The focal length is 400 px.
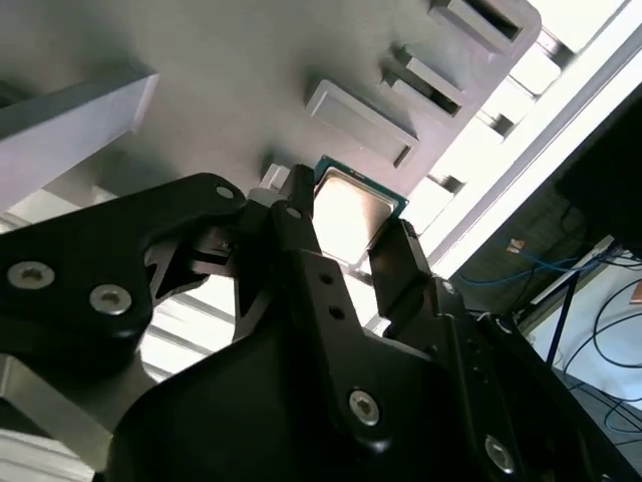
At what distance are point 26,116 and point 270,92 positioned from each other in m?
0.105

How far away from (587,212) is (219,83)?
1.090 m

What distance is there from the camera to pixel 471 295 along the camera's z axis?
1.352 meters

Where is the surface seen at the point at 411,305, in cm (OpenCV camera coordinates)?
(2.9, 2.1, 12.5)

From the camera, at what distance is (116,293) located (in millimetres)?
67

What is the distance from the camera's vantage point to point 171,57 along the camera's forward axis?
185 mm

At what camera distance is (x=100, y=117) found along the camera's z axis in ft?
0.512

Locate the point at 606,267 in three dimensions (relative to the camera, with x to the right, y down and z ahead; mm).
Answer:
(810, 81, 1110)

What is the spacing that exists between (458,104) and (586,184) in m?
1.087

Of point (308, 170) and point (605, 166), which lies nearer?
point (308, 170)

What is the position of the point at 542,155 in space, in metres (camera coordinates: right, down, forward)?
(0.121, -0.046, 0.215)

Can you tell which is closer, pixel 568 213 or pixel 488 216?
pixel 488 216

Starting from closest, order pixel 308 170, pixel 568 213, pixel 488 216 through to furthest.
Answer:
pixel 308 170, pixel 488 216, pixel 568 213

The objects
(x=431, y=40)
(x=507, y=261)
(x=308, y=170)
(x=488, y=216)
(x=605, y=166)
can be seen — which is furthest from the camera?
(x=507, y=261)

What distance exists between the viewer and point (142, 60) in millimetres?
186

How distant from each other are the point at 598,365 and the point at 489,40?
1545 mm

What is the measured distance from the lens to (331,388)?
2.50 inches

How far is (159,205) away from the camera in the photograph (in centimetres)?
9.2

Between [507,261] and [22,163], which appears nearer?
[22,163]

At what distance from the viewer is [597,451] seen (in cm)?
8.2

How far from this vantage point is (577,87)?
19.7 cm

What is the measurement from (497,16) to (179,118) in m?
0.151

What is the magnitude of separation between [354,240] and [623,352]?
1.553 meters
